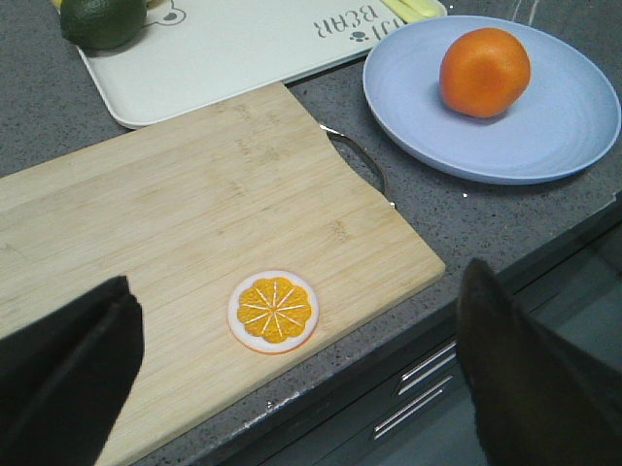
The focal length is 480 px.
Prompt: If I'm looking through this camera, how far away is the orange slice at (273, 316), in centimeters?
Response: Somewhere near 30.4 centimeters.

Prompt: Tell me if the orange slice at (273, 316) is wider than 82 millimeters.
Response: no

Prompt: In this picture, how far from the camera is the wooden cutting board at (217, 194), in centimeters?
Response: Depth: 36.7 centimeters.

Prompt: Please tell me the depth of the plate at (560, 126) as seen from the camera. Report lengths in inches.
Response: It's 17.2 inches away.

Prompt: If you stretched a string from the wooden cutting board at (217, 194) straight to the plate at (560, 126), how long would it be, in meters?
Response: I get 0.314 meters.

